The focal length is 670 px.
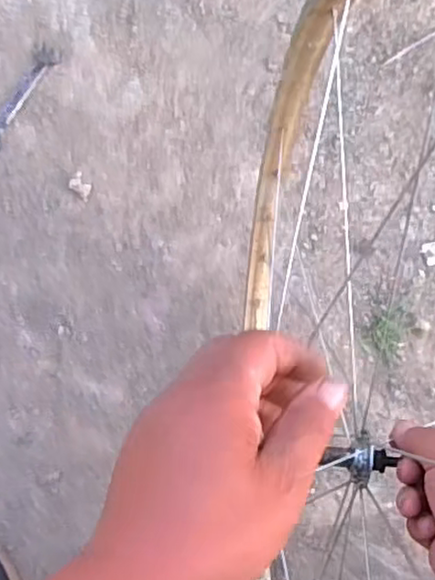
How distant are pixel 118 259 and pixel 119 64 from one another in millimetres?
238

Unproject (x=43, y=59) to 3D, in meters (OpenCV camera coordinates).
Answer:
(-0.198, -0.258, 0.856)

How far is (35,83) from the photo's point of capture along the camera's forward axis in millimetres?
850

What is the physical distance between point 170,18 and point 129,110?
13.2cm

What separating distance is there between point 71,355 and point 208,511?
549mm

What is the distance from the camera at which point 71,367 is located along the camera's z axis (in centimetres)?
75.6

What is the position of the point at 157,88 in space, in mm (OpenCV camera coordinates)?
(-67, -231, 857)

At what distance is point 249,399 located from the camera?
0.263 metres

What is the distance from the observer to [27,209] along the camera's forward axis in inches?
31.91

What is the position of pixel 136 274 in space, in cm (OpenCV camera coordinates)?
(-9.0, -1.2, 79.1)

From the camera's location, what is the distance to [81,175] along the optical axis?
0.821 m

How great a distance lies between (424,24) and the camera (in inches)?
35.30

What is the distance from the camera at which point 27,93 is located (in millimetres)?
849

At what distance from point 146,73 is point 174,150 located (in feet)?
0.327

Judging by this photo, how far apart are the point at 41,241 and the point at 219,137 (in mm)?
243

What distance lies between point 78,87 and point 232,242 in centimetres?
25.6

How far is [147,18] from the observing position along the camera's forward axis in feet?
2.908

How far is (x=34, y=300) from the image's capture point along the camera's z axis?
2.564 ft
